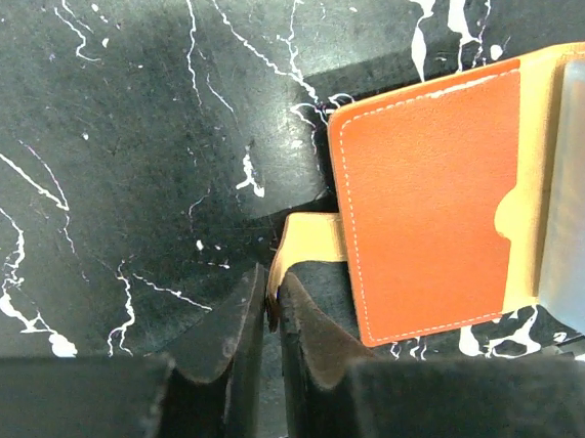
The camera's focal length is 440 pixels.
Would you say the spot at pixel x=461, y=209 is behind the spot at pixel x=55, y=104, depth-wise, from the camera's view?
A) No
B) Yes
Answer: B
Would you say the spot at pixel x=238, y=41 is behind the spot at pixel x=173, y=249, depth-wise, from the camera's view?
A) Yes
B) No
Answer: B
Estimate how far the spot at pixel x=173, y=249 lies from the spot at pixel x=238, y=41 in the physical scene.
A) 75 mm
B) 26 mm
C) 37 mm
D) 52 mm
Answer: A
Checking: how far is the spot at pixel x=36, y=266 from my camera right now?
A) 100 mm
B) 65 mm
C) 154 mm
Answer: C
